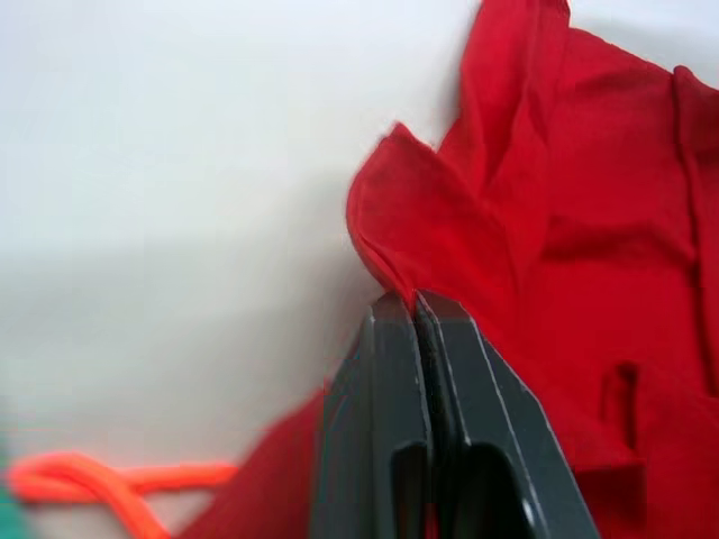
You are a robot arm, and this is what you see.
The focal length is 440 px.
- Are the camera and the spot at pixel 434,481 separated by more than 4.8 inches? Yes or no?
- No.
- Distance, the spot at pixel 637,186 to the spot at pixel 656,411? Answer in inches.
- Around 4.5 inches.
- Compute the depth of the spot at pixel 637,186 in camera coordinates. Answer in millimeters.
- Around 208 millimeters.
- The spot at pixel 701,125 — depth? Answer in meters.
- Around 0.232 meters.
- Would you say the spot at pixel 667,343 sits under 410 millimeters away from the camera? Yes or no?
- Yes.
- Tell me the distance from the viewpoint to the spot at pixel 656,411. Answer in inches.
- Around 5.6 inches.
